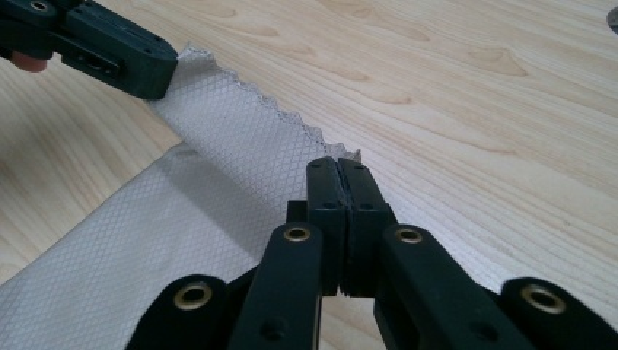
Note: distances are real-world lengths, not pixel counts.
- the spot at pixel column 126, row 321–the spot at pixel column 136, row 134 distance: 4.5 inches
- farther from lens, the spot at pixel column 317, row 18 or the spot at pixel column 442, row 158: The spot at pixel column 317, row 18
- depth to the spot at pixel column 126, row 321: 5.7 inches
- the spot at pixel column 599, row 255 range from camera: 5.6 inches
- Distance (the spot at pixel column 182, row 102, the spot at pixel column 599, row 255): 7.9 inches
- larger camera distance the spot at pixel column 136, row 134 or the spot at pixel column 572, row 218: The spot at pixel column 136, row 134
